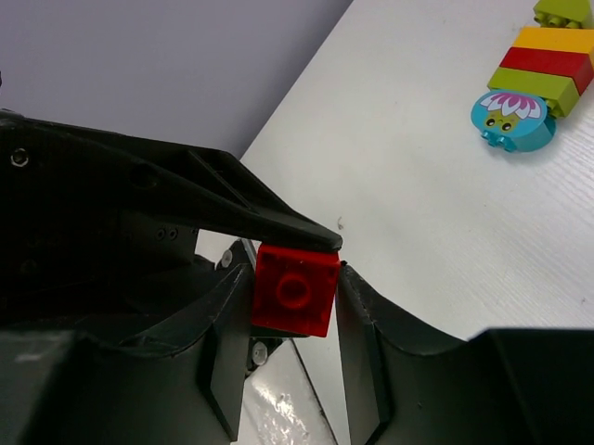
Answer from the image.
> Less than 97cm from the camera: is that where the surface at (421,131) is? Answer yes or no.
Yes.
> Along the viewing direction, how far away is the surface at (378,120)?
Close to 45.7cm.
> Between the surface at (216,355) and the surface at (277,174), what's closest to the camera?
The surface at (216,355), it seems.
> Compare the depth of the surface at (390,312) and the surface at (402,279); which is closer to the camera?
That's the surface at (390,312).
> Estimate how far from the lens the surface at (507,217) is.
That's 31.6cm.
> In the actual world, the surface at (378,120) is how far from the surface at (421,131)?
6.9cm
> Please give distance of the surface at (216,355) from the surface at (390,312).
About 4.3cm apart.
